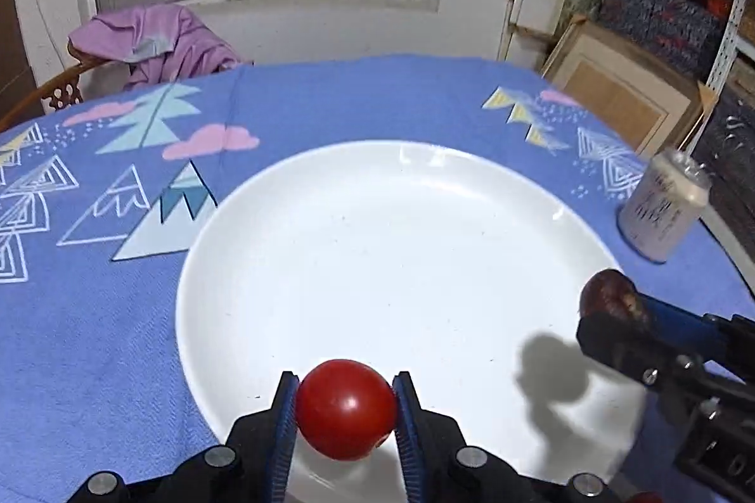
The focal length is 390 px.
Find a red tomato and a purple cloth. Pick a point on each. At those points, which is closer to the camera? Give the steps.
Red tomato: at (344, 409), depth ≈ 9.8 cm
Purple cloth: at (165, 44), depth ≈ 72.3 cm
Compare the depths: 9.8 < 72.3
Answer: red tomato
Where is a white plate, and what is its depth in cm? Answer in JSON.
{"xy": [432, 263], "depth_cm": 23.7}
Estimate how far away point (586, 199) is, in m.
0.313
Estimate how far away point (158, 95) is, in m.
0.374
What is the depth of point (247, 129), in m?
0.329
